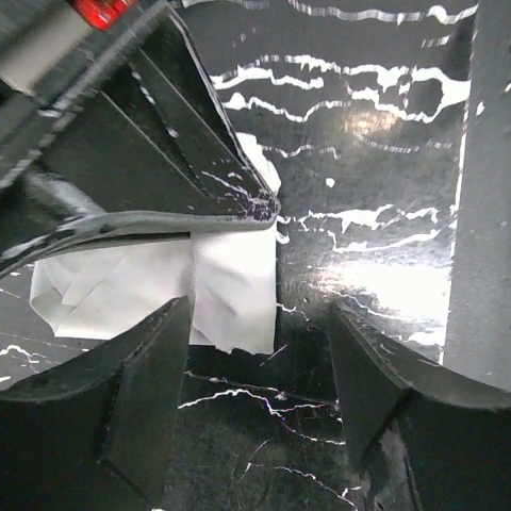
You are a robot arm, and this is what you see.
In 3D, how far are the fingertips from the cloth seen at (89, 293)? 91 mm
